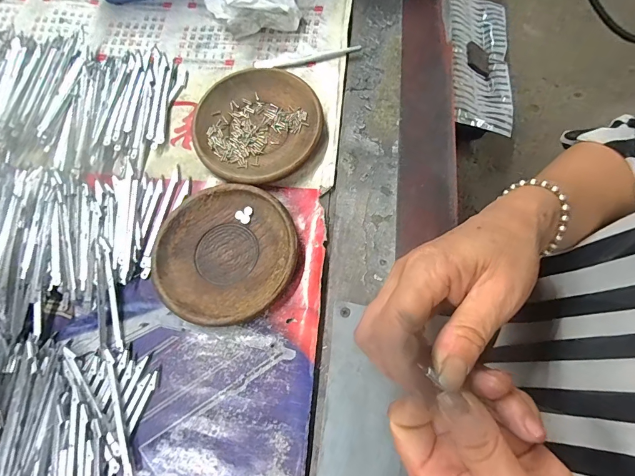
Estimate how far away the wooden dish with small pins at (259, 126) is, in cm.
33.2
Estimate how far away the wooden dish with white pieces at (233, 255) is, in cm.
29.9
